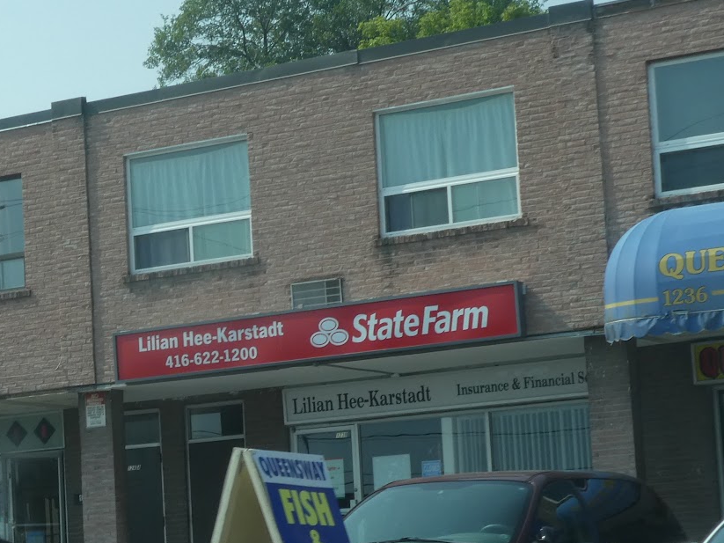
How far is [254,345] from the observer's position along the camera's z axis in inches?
921

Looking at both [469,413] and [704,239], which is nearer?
[704,239]

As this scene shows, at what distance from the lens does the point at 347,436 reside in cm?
2494

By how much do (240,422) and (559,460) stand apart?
480cm

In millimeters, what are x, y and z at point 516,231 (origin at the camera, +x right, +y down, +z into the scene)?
(1883, -479, 22479)

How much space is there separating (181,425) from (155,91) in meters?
4.86

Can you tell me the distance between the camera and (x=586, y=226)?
22.1 metres

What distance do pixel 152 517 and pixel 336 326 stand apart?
16.8ft

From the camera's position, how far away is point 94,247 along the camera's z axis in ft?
81.8

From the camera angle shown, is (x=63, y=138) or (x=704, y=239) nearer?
(x=704, y=239)

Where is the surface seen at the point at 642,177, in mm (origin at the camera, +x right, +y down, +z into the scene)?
(3301, -1106, 21903)

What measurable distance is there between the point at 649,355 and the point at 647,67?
3534 millimetres

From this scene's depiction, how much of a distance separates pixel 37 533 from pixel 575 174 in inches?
408

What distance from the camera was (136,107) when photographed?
2493 centimetres

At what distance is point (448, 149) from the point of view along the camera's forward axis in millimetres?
23210

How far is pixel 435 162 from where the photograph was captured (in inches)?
916

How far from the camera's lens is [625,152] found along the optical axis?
72.3 feet

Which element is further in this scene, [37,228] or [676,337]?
[37,228]

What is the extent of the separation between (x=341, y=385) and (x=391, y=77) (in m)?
4.38

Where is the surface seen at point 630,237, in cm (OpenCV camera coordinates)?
(298, -37, 2063)

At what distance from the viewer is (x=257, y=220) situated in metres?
24.0
